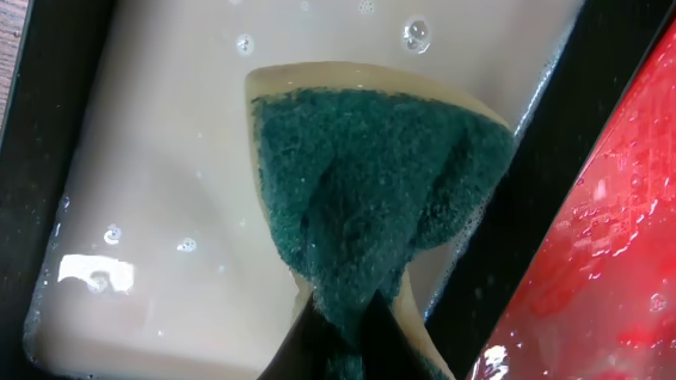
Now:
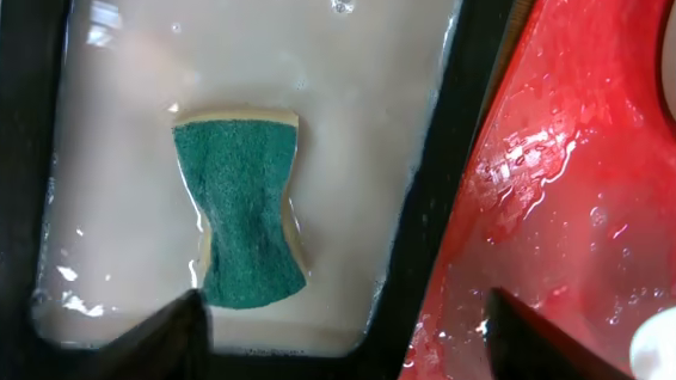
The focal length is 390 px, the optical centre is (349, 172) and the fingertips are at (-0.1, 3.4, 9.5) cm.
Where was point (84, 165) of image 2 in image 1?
[106, 174]
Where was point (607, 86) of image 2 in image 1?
out of view
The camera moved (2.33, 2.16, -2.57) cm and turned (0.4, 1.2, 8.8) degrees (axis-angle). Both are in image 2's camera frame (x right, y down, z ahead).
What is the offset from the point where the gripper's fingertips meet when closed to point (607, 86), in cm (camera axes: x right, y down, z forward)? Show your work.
In image 1: out of view, so can't triangulate
Depth by eye ≈ 24.2 cm
Right of the camera ≈ 16.2 cm
Down from the camera ≈ -5.4 cm
Offset = (right, down, depth) − fingertips = (16.2, -5.4, 24.2) − (-0.1, 3.4, 9.5) = (16.3, -8.8, 14.7) cm
Would closing now pinch that exact spot? no
